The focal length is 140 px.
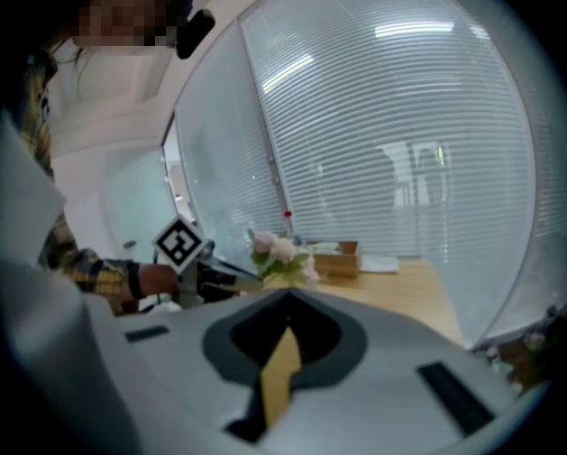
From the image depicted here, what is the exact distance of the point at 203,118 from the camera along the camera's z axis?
0.766 metres

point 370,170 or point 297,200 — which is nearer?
point 370,170

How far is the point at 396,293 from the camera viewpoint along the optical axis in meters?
0.281

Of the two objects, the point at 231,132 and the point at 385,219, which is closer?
the point at 385,219

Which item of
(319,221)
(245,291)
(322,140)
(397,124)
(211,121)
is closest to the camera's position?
(245,291)

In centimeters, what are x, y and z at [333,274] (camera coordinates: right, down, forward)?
(17.5, 16.5, 44.3)

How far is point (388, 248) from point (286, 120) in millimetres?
654

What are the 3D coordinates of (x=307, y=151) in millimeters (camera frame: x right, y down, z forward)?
(95, -300, 488)

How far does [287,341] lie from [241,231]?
72.8 cm

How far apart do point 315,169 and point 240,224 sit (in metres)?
0.594

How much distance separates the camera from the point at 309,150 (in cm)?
48.2

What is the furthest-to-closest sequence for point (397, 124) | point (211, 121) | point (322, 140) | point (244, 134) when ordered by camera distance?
point (211, 121), point (244, 134), point (322, 140), point (397, 124)

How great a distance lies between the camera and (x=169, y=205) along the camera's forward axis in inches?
66.61

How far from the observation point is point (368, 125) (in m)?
0.338

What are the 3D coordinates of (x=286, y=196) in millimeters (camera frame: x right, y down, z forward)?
(12, -140, 602)

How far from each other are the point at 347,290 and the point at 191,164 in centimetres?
144.2

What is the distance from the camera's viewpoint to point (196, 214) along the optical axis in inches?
49.50

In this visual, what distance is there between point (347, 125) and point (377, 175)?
0.199 m

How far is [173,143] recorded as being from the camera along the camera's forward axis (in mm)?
1532

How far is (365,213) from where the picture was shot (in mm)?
443

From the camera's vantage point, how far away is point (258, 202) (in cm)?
71.5

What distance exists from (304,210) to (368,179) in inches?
11.17

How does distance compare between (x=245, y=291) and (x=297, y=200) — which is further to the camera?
(x=297, y=200)
